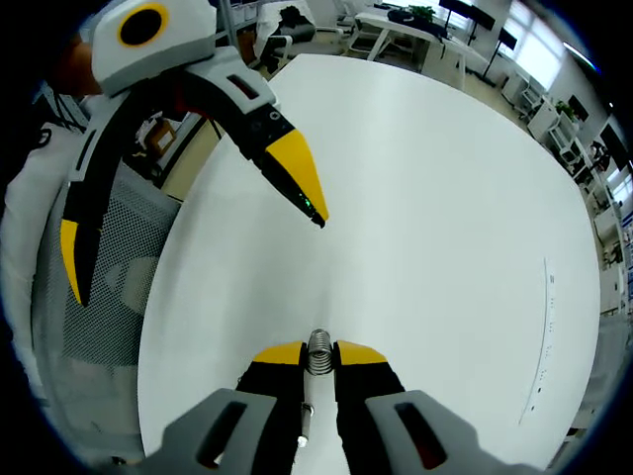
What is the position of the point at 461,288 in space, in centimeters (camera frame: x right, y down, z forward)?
(16.2, 5.0, 19.7)

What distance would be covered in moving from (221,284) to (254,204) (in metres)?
0.098

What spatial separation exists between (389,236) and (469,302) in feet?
0.419

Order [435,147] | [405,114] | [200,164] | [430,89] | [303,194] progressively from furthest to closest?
1. [200,164]
2. [430,89]
3. [405,114]
4. [435,147]
5. [303,194]

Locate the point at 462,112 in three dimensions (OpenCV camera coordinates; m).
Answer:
(0.323, -0.303, 0.319)

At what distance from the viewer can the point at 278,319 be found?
0.189 meters

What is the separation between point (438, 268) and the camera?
20.5cm

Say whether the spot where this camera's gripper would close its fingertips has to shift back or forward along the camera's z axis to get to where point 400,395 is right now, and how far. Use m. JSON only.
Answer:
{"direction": "back", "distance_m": 0.071}

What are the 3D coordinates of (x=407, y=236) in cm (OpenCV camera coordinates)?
(9.7, -1.0, 21.8)

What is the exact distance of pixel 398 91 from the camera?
1.065 feet

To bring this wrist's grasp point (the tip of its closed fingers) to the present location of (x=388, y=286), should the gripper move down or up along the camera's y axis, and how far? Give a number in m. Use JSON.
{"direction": "up", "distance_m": 0.020}

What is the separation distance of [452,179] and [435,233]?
0.332ft

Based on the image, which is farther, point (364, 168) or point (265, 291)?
point (364, 168)

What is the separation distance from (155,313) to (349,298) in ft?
0.755

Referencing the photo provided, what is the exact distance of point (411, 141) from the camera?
270mm

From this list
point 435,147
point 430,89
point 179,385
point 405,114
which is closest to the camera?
point 179,385

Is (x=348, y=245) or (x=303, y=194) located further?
(x=348, y=245)

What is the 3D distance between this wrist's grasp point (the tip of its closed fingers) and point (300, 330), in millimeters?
68

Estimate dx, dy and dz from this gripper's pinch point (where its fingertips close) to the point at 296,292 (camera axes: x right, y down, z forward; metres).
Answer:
(-0.028, -0.016, 0.072)

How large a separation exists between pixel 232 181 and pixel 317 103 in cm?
20.2

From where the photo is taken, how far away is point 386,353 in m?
0.177

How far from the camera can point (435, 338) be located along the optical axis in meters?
0.180

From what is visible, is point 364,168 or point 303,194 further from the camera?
point 364,168

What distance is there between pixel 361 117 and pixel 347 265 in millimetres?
242

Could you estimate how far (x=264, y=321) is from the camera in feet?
0.616

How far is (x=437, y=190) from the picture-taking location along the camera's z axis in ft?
0.786

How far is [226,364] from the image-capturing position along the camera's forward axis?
171 mm
